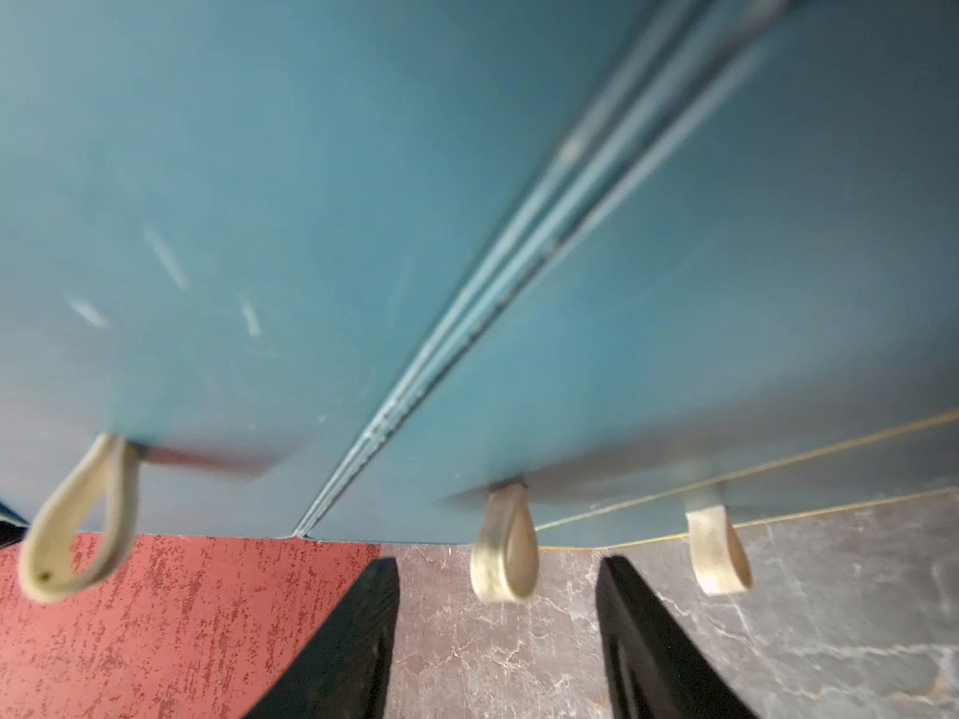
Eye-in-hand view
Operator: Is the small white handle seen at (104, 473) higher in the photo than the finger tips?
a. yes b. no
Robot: a
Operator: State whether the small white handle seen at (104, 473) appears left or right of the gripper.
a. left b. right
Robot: a
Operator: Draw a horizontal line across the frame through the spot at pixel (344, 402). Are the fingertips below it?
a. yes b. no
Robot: a
